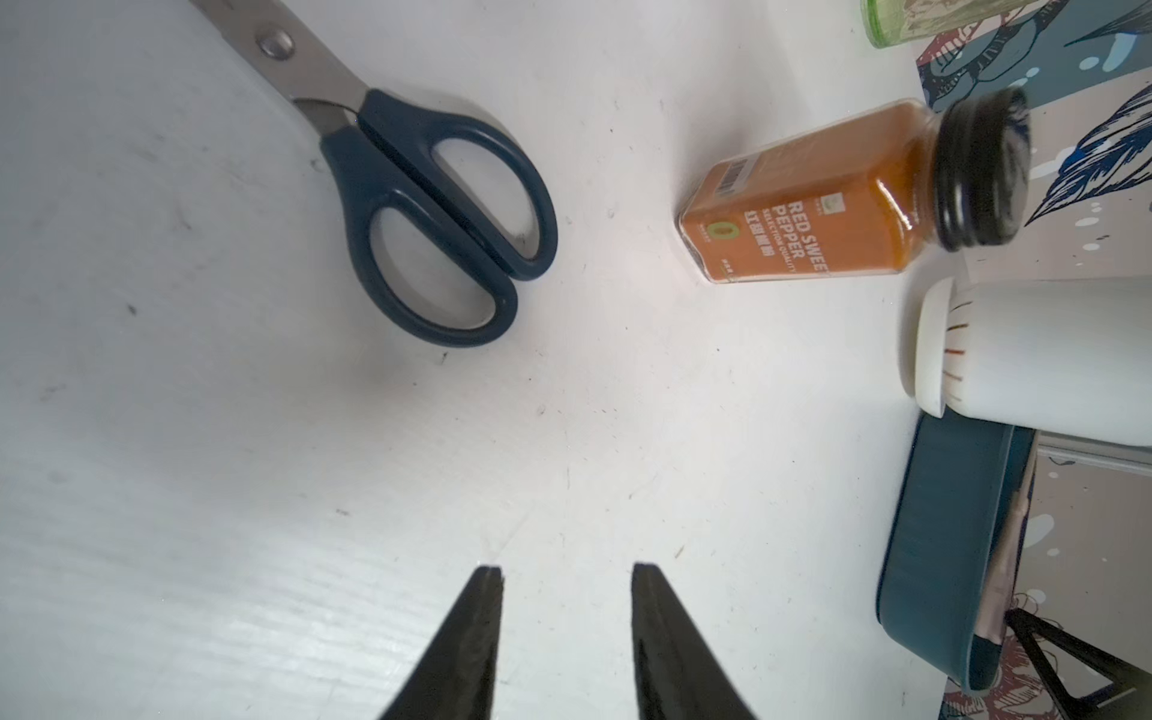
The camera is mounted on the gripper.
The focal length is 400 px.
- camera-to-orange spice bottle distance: 136 millimeters
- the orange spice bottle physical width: 54 millimeters
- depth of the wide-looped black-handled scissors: 117 millimeters
